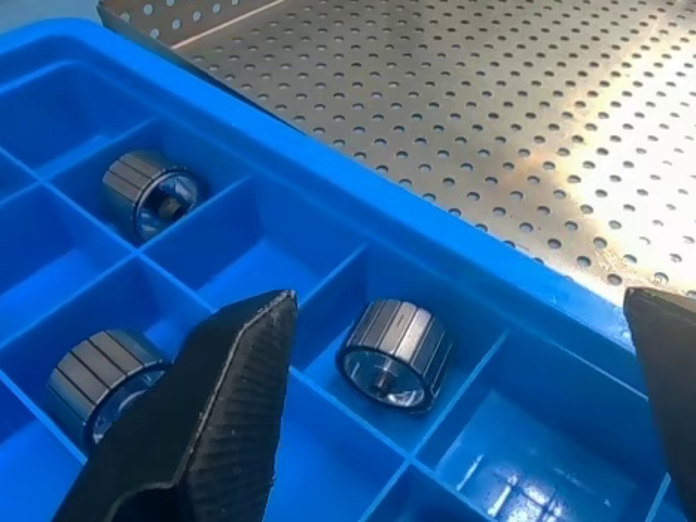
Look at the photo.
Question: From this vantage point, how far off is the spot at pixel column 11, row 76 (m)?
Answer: 0.252

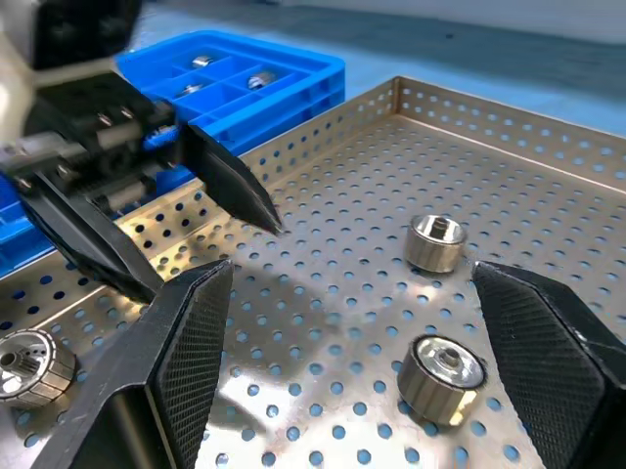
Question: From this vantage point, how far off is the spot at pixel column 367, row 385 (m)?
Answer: 0.194

